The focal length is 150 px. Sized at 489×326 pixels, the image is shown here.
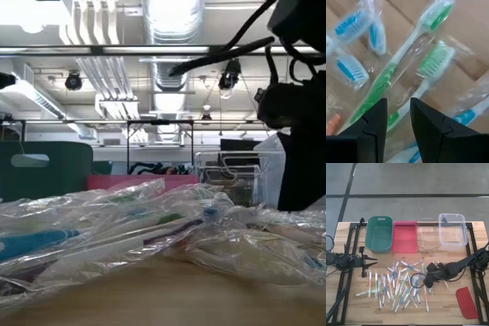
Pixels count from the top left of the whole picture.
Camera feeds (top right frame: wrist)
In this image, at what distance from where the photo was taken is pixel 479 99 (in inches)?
4.67

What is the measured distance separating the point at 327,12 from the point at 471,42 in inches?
5.27

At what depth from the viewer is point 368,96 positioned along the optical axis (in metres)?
0.120

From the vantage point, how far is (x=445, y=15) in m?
0.124

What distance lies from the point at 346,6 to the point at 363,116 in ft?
0.373

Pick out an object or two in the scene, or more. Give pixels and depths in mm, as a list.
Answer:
- green-bristled toothbrush [424, 72]: 120 mm

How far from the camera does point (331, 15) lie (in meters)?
0.133

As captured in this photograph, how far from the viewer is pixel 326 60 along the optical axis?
124mm

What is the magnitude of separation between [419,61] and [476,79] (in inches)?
1.78

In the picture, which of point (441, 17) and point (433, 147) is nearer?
point (433, 147)

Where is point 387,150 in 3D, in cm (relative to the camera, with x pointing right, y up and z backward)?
(-1.6, -5.7, -11.9)

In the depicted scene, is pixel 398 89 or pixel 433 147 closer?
pixel 433 147

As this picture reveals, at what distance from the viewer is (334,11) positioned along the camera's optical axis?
13.3 cm

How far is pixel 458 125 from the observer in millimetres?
70

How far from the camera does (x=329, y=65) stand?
0.409ft

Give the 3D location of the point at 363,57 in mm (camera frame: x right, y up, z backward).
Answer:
(-39, 22, -127)

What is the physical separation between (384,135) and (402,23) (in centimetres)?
9.2
